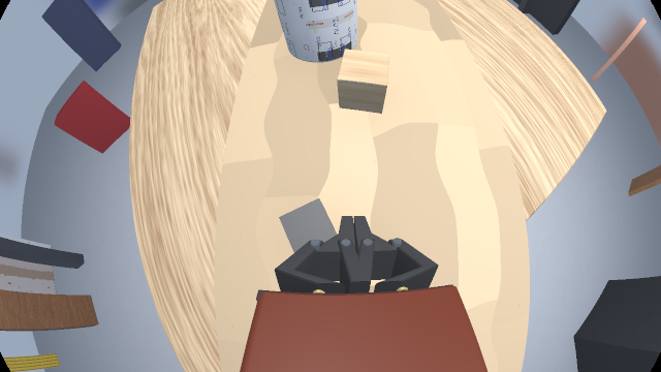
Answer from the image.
<question>For the next grasp on the cube at pixel [307, 224], shift left or shift right?</question>
<answer>left</answer>
<question>Lining up with the cube at pixel [363, 81] — what's the left/right and up/down move for the gripper?</question>
<answer>0.8 centimetres to the right, 8.4 centimetres up</answer>
<question>How far forward, along the gripper's axis, is the cube at pixel [363, 81] from the tips of the jaws?</question>
<answer>5.8 centimetres</answer>
